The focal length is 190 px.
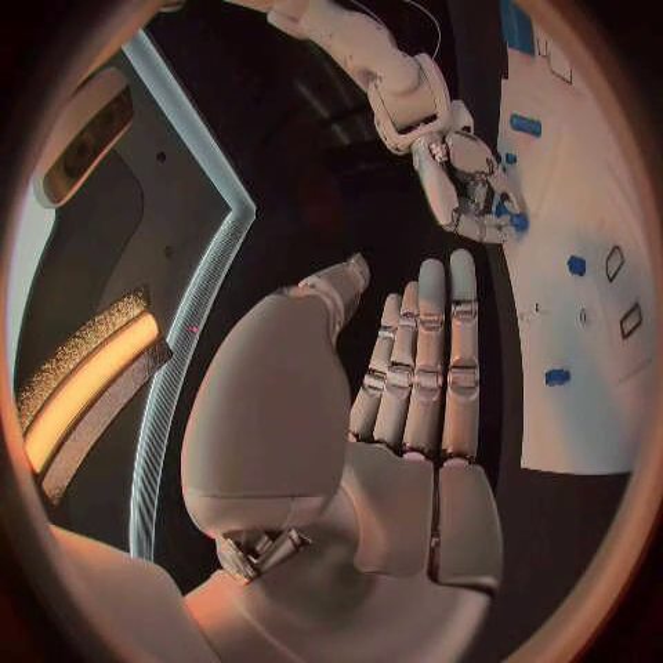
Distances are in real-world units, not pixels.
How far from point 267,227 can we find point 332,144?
72.6 centimetres

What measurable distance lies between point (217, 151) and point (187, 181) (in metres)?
0.427

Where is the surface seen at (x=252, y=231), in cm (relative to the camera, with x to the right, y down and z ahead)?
(-75.3, -72.5, 149.4)

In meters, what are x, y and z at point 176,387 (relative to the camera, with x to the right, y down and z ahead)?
(-1.256, 0.357, 1.118)

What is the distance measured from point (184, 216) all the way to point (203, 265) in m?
0.411

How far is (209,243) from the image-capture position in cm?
134.7

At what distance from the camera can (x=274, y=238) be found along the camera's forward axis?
1.255 meters

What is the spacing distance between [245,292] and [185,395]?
82.4 cm

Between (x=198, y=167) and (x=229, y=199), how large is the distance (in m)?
0.414

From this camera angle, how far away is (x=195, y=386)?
1.079 meters

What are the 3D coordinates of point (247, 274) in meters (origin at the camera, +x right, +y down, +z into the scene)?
(-0.636, -0.334, 1.244)

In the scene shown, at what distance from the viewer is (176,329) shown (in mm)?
1128

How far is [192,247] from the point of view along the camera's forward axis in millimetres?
1233

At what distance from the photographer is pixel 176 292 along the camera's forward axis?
114.0 cm

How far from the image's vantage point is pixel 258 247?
1311 mm

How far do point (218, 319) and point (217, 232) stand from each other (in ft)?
2.296

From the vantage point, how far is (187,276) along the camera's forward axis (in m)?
1.208

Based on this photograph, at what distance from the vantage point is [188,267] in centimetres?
121.5
